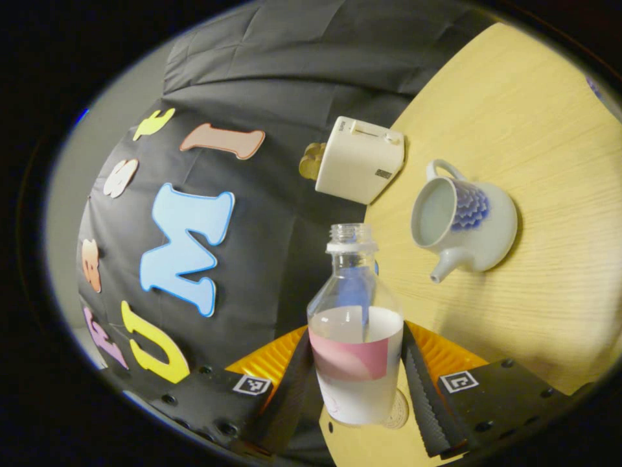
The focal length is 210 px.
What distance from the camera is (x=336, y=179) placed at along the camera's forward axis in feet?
1.616

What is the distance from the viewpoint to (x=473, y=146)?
178 millimetres

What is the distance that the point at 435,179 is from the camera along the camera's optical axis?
14.6 cm

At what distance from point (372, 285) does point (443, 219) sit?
112 mm

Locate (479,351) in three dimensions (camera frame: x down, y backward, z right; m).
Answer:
(0.121, -0.108, 0.141)

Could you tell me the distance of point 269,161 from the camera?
2.018ft

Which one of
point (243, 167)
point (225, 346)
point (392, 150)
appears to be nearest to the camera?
point (392, 150)

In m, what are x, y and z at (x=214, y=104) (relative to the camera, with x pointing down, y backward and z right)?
(-0.617, -0.655, -0.451)

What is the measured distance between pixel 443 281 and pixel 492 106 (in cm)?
26.4

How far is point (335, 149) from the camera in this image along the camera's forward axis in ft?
1.287

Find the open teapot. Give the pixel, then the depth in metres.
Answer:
(464, 216), 0.111 metres

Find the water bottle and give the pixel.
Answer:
(355, 337)

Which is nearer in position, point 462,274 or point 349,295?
point 349,295

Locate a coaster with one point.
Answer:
[399, 412]

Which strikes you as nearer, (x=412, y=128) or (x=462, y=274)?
(x=462, y=274)

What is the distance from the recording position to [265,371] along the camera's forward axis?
83mm

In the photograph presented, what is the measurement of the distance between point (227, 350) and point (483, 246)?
0.630m

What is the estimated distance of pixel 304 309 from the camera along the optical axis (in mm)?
524

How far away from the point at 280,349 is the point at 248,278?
0.447 m

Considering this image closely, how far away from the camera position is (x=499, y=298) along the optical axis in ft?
0.365
